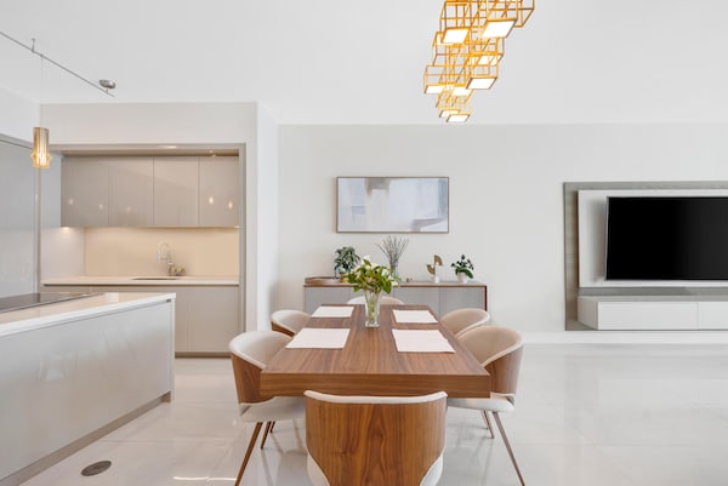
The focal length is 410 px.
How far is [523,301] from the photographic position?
5.14 meters

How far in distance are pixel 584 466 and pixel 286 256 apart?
12.6ft

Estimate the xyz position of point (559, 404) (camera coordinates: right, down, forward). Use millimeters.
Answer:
(1567, 1289, 3246)

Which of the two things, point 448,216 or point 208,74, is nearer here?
point 208,74

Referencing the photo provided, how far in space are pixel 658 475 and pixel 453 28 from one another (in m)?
2.62

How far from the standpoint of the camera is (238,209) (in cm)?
465

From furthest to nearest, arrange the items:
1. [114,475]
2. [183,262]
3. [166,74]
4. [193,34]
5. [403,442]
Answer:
[183,262] → [166,74] → [193,34] → [114,475] → [403,442]

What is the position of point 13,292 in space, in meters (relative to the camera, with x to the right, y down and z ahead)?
(-3.51, 0.50, 4.15)

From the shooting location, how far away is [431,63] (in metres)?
3.40

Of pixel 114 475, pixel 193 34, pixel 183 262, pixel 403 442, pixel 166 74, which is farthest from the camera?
pixel 183 262

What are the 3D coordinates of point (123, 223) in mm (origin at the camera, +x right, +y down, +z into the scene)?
(-2707, -220, 4635)

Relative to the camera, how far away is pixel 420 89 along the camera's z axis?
159 inches

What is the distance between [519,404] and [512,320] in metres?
2.01

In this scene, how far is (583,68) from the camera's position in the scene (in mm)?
3559

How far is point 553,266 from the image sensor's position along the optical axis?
5.13 m

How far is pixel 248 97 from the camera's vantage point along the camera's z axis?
168 inches

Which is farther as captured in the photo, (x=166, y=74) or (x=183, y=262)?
(x=183, y=262)

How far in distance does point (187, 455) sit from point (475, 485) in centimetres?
169

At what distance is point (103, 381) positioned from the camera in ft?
8.79

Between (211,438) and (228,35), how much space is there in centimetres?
283

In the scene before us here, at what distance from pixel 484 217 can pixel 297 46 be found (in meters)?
3.12

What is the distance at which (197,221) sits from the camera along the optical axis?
466 cm
